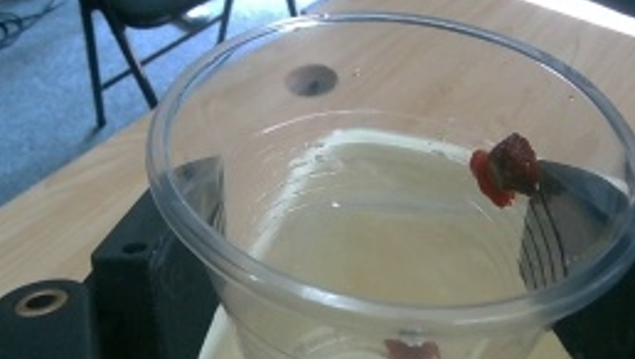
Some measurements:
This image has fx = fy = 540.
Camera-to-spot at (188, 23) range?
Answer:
1.73 m
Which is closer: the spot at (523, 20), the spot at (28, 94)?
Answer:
the spot at (523, 20)
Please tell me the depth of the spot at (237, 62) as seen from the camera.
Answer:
0.10 m
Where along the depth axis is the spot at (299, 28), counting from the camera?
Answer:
0.11 m
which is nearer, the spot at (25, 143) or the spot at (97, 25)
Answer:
the spot at (25, 143)
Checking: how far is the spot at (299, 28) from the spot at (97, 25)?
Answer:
1.83 m
